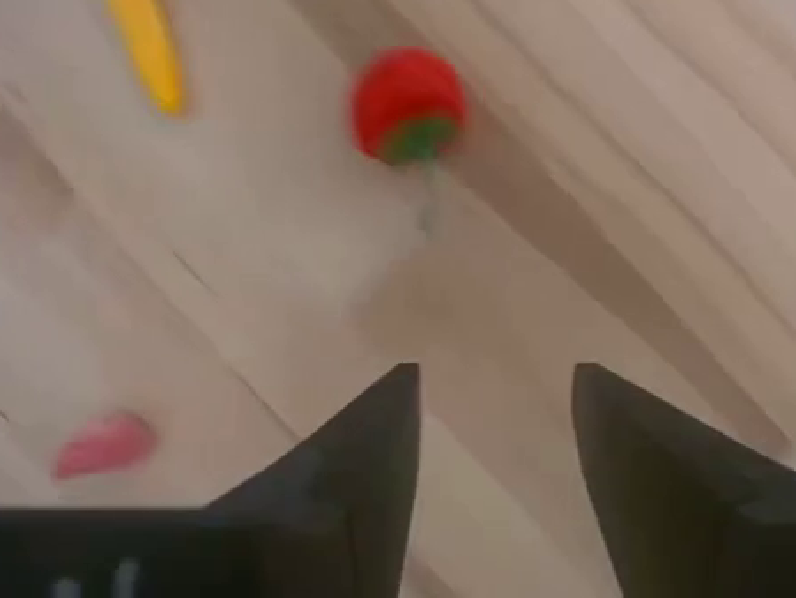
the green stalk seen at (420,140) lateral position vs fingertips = left: 2.0 cm
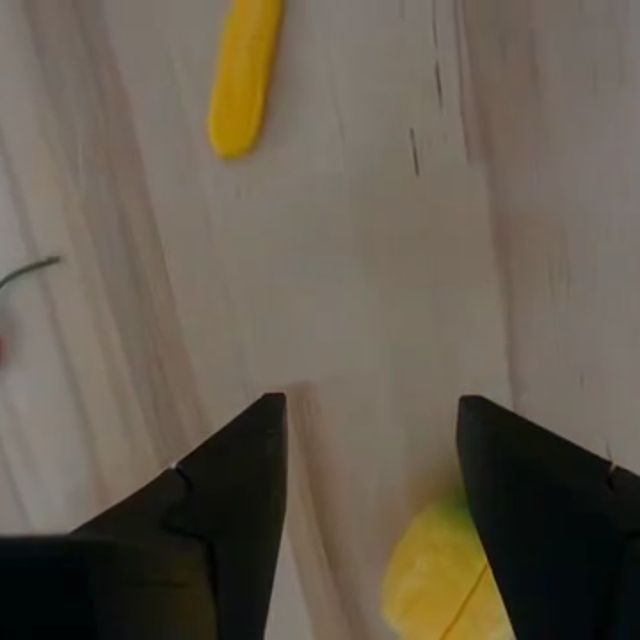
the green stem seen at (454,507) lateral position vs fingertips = right: 3.6 cm
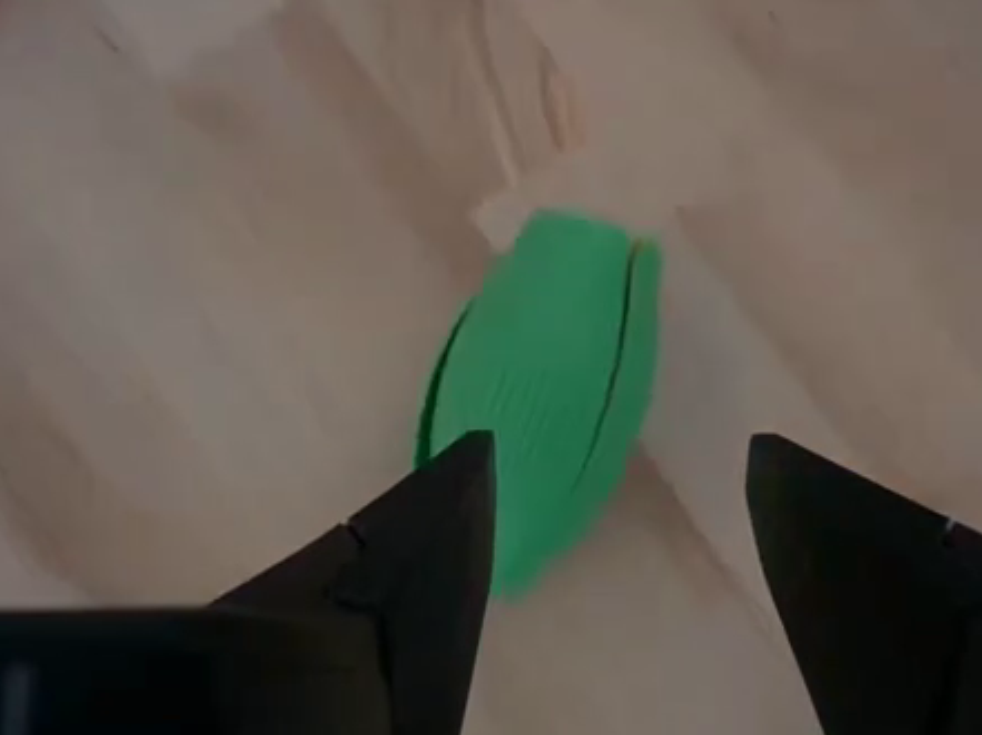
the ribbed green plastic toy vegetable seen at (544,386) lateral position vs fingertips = left: 1.4 cm
